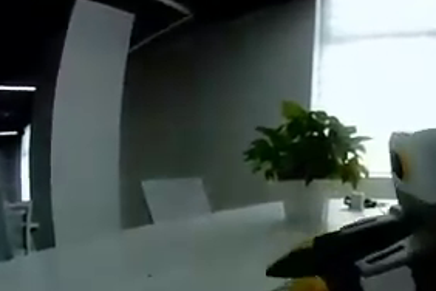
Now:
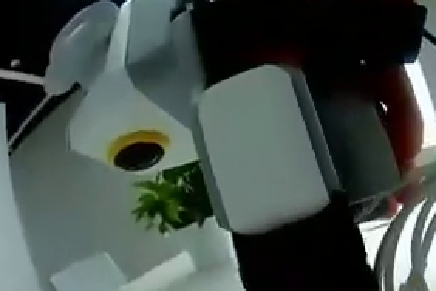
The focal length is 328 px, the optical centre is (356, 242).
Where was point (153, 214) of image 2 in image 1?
[264, 160]
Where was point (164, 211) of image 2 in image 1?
[276, 160]
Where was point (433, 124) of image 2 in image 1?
out of view
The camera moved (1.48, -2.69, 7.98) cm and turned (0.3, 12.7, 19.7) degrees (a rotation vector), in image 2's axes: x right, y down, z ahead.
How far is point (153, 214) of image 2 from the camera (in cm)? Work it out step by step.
Same point in image 1: (264, 160)
Lens distortion: too large to triangulate
Estimated depth ≈ 76.1 cm
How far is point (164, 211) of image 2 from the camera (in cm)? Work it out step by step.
Same point in image 1: (276, 160)
Lens distortion: too large to triangulate
Estimated depth ≈ 75.2 cm
